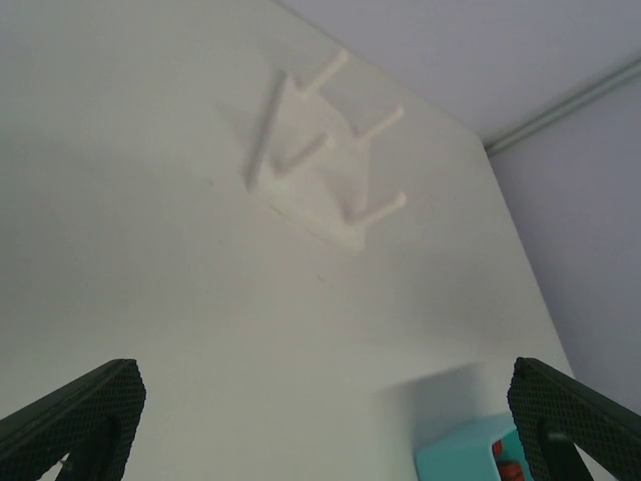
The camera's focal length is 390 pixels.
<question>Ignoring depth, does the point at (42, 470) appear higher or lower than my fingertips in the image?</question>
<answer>The point at (42, 470) is lower in the image.</answer>
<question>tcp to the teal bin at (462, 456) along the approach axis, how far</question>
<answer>The teal bin at (462, 456) is 11.9 centimetres ahead.</answer>
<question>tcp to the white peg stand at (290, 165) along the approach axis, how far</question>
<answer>The white peg stand at (290, 165) is 22.5 centimetres ahead.</answer>
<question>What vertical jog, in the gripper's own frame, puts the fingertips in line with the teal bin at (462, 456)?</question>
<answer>For the arm to point straight at the teal bin at (462, 456), its up/down shift in the gripper frame is 19.0 centimetres down.</answer>
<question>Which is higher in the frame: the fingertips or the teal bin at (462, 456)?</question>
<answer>In the frame, the fingertips appear higher than the teal bin at (462, 456).</answer>
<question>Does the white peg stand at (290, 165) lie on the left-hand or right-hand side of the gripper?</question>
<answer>Left.</answer>
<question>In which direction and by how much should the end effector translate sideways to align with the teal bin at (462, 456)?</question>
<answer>Best guess: 10.4 centimetres to the right.</answer>
